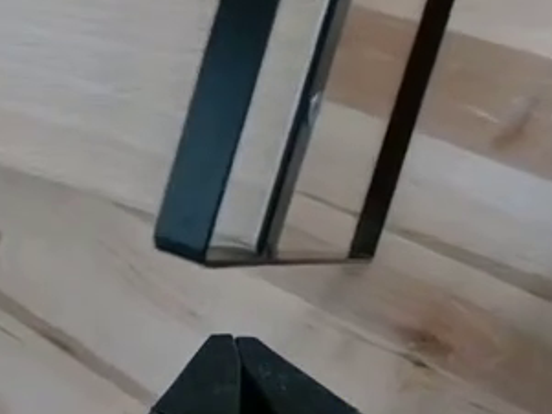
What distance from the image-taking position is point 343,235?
0.275 meters

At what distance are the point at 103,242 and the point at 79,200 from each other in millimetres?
28

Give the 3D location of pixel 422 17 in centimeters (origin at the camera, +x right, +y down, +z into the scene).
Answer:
(6.0, -8.0, 27.4)

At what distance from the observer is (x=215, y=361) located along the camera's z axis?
8.9 cm

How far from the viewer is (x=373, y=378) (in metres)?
0.267

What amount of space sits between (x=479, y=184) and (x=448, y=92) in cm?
4.1

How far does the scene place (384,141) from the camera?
27.4 centimetres

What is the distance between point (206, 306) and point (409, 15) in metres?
0.161

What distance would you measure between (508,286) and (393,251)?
4.7cm

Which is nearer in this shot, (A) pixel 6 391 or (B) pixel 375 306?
(B) pixel 375 306

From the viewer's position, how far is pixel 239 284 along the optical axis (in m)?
0.287

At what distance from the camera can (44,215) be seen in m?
0.322

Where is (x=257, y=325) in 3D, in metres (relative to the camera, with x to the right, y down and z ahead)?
(-0.009, 0.057, 0.283)

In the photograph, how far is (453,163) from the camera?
26.6 centimetres

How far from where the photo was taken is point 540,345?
0.823 ft

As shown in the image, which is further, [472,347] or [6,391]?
[6,391]

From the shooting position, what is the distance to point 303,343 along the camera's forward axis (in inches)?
10.89

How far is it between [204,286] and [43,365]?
11.1 centimetres

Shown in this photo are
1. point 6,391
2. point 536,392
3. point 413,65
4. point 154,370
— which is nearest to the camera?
point 536,392

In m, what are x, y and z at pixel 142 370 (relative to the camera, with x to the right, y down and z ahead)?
(-0.070, 0.086, 0.298)

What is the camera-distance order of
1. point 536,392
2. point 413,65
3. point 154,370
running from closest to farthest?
1. point 536,392
2. point 413,65
3. point 154,370

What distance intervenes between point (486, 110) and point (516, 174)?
2.9 cm
